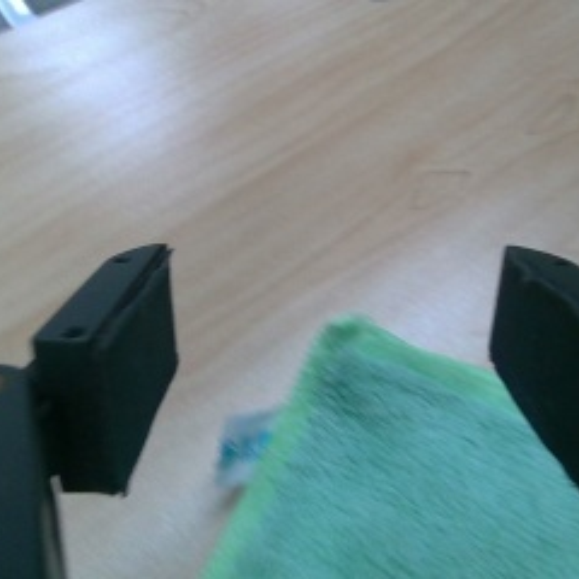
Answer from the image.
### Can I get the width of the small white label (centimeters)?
I'd say 1.3 cm.

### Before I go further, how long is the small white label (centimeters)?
Best guess, 2.4 cm.

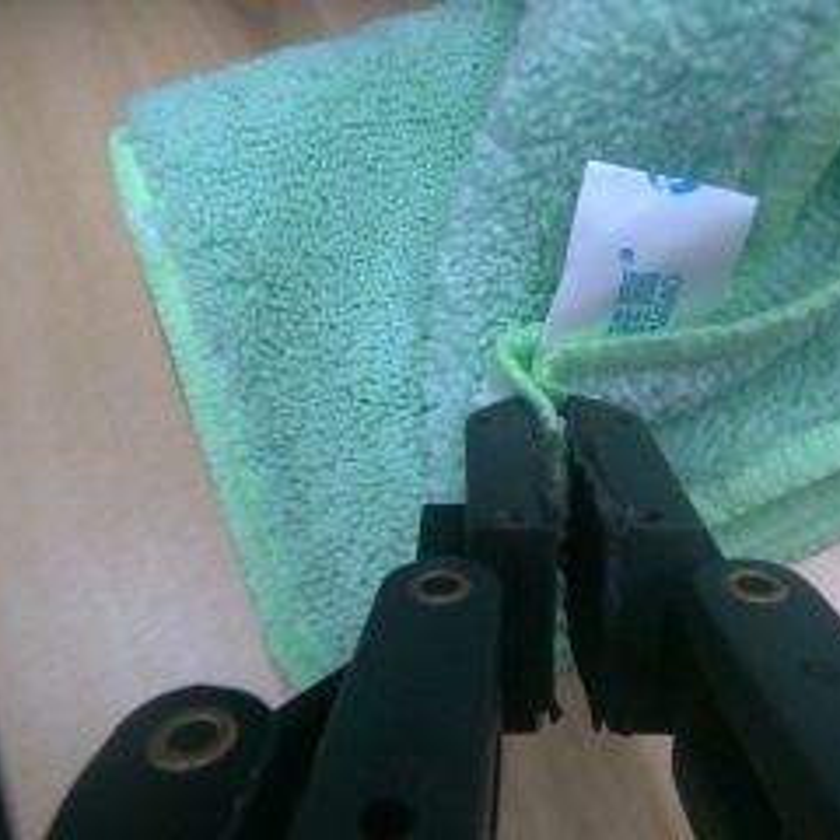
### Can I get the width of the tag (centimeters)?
I'd say 2.1 cm.

